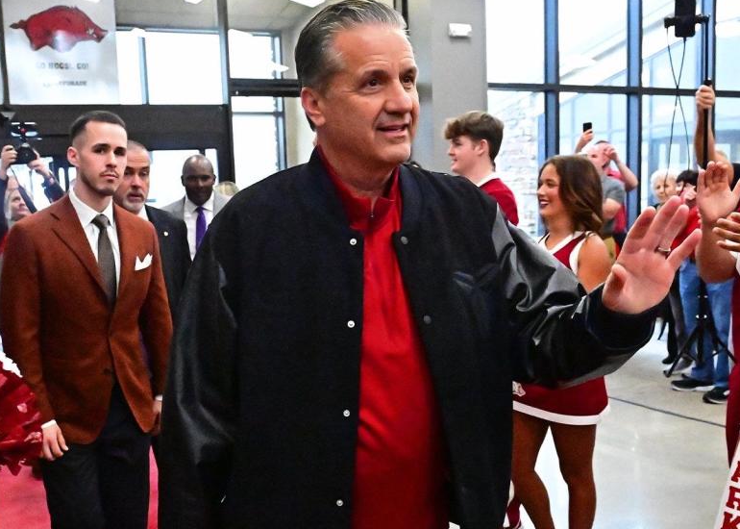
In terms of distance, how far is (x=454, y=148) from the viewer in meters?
3.20

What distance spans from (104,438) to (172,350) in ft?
3.69

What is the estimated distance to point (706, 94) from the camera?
2538 millimetres

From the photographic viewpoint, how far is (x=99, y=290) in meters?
2.29

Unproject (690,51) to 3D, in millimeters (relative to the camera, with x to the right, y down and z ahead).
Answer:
(4018, -2670, 8957)

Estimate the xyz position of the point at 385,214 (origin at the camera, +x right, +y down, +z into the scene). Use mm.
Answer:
(30, -93, 1377)

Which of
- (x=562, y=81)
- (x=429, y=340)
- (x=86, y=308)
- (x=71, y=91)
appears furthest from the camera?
(x=562, y=81)

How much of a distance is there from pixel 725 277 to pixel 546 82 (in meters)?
6.48

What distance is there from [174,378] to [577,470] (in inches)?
68.8

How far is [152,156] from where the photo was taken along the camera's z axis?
6.48 metres

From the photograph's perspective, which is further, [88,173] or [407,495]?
[88,173]

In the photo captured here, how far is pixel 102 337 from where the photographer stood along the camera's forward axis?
2301 mm

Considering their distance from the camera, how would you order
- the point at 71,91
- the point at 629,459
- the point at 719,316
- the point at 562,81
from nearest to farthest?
1. the point at 629,459
2. the point at 719,316
3. the point at 71,91
4. the point at 562,81

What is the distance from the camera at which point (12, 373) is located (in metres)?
1.05

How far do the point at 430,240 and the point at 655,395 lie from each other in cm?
433

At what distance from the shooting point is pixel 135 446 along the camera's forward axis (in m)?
2.37

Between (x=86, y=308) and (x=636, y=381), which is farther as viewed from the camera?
(x=636, y=381)

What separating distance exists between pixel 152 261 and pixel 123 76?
4.56m

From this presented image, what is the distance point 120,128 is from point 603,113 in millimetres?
7235

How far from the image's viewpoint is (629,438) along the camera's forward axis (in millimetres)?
4201

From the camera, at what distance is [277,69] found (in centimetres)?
701

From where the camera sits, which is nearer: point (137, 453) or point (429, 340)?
point (429, 340)

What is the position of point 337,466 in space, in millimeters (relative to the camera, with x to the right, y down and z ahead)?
(-55, 348, 1268)
